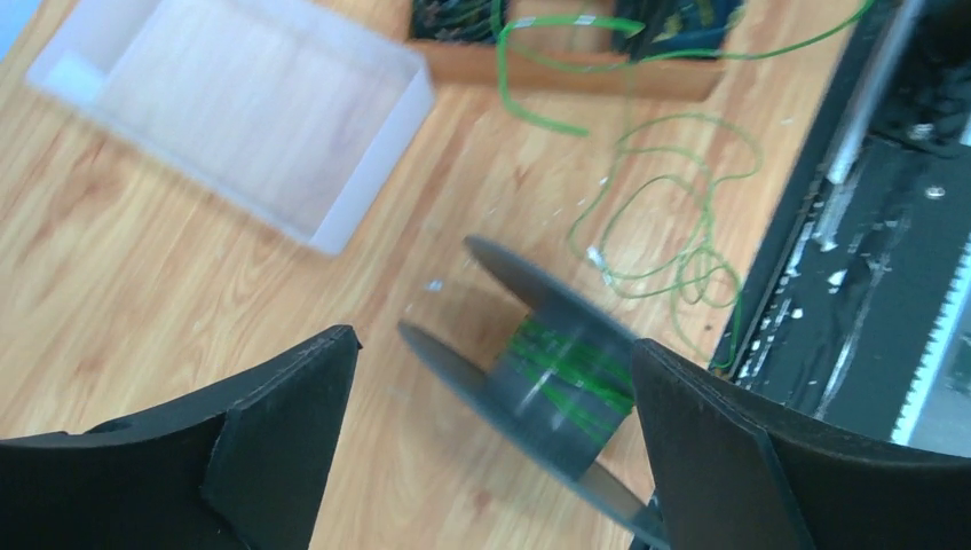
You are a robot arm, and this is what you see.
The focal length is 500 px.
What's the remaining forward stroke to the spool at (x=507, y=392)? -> It's 4.1 cm.
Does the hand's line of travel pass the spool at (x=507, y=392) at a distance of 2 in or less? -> no
